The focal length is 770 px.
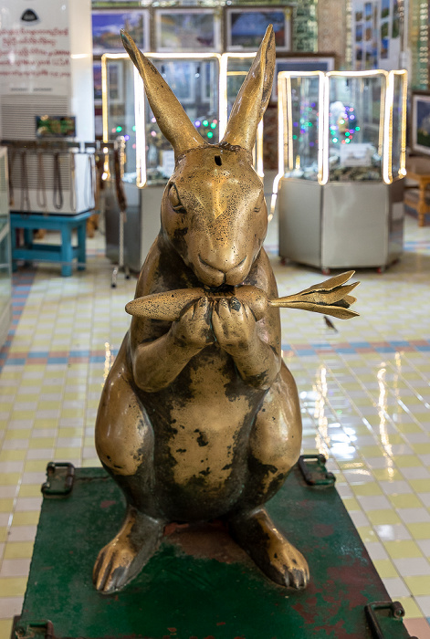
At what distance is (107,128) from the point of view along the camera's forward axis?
6914 millimetres

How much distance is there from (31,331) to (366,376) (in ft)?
7.87

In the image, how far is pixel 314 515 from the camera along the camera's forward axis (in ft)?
7.48

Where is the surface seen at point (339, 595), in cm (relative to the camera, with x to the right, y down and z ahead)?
(31, 69, 192)

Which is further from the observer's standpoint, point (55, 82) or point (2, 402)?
point (55, 82)

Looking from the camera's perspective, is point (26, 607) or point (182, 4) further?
point (182, 4)

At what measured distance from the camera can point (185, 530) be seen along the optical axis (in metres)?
2.16

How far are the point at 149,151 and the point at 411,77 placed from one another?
5.20 meters

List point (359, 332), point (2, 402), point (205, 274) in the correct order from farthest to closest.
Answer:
point (359, 332)
point (2, 402)
point (205, 274)

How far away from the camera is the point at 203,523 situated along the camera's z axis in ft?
7.23

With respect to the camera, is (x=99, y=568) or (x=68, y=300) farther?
(x=68, y=300)

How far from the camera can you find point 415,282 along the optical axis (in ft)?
22.2

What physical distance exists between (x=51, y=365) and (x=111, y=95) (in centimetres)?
291

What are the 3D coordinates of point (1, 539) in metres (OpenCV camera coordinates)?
(-0.82, 0.85, 2.96)

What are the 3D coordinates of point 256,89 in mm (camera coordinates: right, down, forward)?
(94, -516, 1725)

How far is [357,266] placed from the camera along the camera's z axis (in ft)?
23.4

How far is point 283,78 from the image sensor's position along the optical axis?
7.05 metres

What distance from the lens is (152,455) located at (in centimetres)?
192

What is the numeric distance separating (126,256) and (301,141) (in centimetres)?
196

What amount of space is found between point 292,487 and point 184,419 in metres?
0.74

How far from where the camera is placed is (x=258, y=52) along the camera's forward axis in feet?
5.81

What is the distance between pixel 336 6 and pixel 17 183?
287 inches

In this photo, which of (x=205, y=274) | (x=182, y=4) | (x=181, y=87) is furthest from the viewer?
(x=182, y=4)
